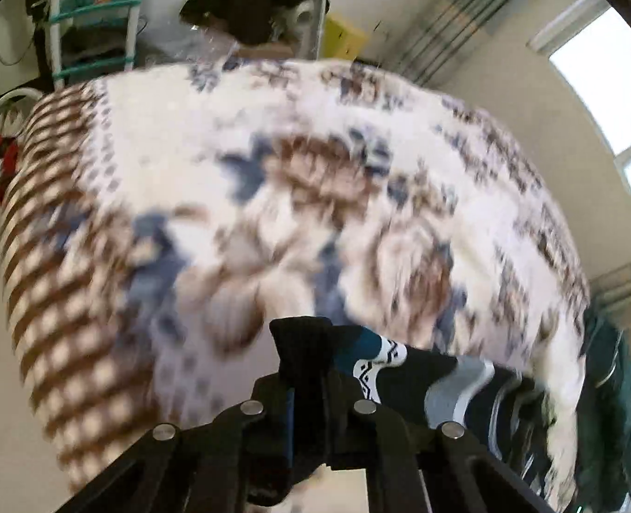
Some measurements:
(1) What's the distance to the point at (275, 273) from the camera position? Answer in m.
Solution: About 0.263 m.
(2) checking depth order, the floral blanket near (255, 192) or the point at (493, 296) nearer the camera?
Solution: The floral blanket near (255, 192).
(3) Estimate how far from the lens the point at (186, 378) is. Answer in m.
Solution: About 0.196 m.
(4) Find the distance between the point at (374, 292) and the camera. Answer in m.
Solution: About 0.304 m.
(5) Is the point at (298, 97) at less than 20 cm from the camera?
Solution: No.
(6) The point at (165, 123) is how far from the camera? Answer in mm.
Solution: About 276 mm.
